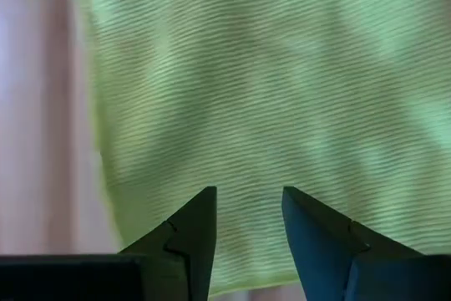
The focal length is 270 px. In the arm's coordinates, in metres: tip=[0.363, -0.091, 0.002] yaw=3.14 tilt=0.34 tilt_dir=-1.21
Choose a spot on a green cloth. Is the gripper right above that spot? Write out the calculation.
Green cloth: at (261, 95)
Spot straight below the gripper: (255, 195)
Error right in the picture ≈ 0.003 m
Error up in the picture ≈ 0.043 m
Picture right, in the arm's axes = (cos(yaw), sin(yaw)) = (cos(3.14), sin(3.14)) = (-1.000, 0.002)
Picture up, in the arm's axes = (-sin(yaw), cos(yaw)) = (-0.002, -1.000)
Move = error right × picture right + error up × picture up = 0.003 × (-1.000, 0.002) + 0.043 × (-0.002, -1.000) = (-0.003, -0.043) m
New position = tip + move = (0.363, -0.091) + (-0.003, -0.043) = (0.360, -0.134) m
Distance to move = √((-0.003)² + (-0.043)²) = 0.043 m
Lined up (within 0.02 m)? 0.043 ≥ 0.02, so no
